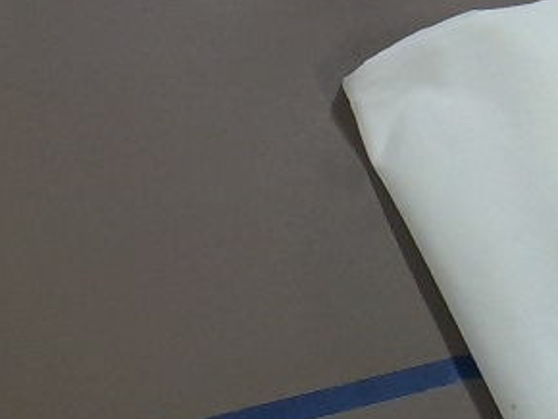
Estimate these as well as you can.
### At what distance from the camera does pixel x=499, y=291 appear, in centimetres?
approx. 35.9 cm

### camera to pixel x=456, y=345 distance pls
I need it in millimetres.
approx. 355 mm

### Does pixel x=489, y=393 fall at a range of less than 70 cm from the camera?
yes

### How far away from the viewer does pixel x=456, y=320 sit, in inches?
approx. 13.9 in

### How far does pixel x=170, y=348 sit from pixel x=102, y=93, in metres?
approx. 0.111 m

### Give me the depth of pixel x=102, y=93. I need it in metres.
approx. 0.366 m

